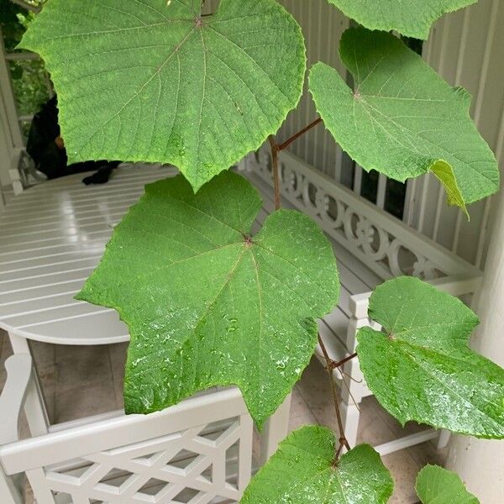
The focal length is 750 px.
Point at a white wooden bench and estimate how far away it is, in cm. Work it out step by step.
Pixel: (359, 265)
Opposite edges: (286, 152), (442, 442)
Apparent span = √((442 − 286)² + (442 − 152)²) = 329 px
True span ≈ 118.3 cm
Distance = focal length × true span ÷ apparent span = 750 × 118.3 ÷ 329 = 269.7 cm
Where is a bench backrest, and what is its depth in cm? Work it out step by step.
Pixel: (359, 223)
Opposite edges: (249, 155), (480, 275)
Apparent span = √((480 − 249)² + (275 − 155)²) = 260 px
True span ≈ 96.4 cm
Distance = focal length × true span ÷ apparent span = 750 × 96.4 ÷ 260 = 278.1 cm
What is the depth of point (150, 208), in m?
1.436
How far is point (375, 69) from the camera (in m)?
1.463
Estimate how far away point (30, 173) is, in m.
3.936
